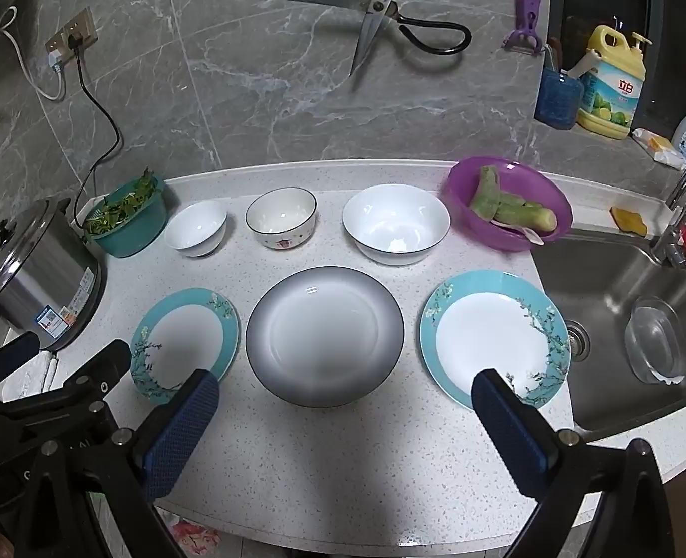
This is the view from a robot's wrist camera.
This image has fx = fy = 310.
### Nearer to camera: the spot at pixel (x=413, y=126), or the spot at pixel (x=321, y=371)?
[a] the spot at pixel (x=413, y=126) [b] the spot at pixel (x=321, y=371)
b

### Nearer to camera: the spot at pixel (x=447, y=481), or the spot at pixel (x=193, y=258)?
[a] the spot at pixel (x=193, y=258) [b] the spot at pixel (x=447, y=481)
b

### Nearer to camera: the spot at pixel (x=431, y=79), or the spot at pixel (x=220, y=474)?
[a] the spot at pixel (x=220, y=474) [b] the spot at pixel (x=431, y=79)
a

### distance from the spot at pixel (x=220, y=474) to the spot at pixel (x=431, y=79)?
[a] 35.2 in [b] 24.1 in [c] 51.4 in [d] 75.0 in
b

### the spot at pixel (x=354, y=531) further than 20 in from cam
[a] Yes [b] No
b

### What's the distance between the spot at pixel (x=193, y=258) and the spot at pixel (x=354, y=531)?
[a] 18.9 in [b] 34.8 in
a

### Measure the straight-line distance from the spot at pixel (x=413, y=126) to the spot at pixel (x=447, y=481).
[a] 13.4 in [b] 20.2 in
b

